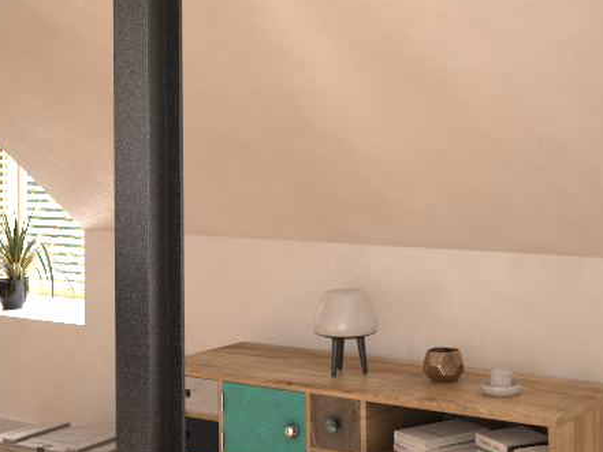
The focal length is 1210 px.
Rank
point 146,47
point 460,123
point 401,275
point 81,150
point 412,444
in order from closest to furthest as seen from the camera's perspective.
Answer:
point 146,47, point 460,123, point 412,444, point 401,275, point 81,150

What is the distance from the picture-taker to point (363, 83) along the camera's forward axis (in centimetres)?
402

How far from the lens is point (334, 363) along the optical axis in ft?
15.1

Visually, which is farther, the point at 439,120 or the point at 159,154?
the point at 439,120

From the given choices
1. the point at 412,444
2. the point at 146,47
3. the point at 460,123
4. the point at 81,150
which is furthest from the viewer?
the point at 81,150

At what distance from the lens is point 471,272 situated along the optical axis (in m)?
4.70

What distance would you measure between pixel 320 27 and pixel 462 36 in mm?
496

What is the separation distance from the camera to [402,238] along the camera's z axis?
4.83 meters

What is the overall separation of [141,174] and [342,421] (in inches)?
57.2

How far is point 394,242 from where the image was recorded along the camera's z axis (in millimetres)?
4880

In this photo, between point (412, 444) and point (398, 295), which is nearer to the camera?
point (412, 444)

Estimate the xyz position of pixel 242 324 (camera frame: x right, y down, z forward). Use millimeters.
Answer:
(-254, 425, 5426)

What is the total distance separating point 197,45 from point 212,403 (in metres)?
1.41

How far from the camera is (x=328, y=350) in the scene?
515 centimetres

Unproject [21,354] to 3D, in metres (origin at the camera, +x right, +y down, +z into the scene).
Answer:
(-1.41, 0.64, 6.33)

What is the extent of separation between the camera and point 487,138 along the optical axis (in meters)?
4.01

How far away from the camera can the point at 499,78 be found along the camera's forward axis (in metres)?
3.70

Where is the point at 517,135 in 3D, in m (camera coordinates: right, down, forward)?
(0.71, -0.29, 3.93)

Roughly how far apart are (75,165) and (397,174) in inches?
66.1

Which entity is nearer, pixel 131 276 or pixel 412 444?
pixel 131 276

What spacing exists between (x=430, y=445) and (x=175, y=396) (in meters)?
1.12

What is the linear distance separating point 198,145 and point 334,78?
94cm

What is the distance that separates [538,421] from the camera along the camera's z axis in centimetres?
392
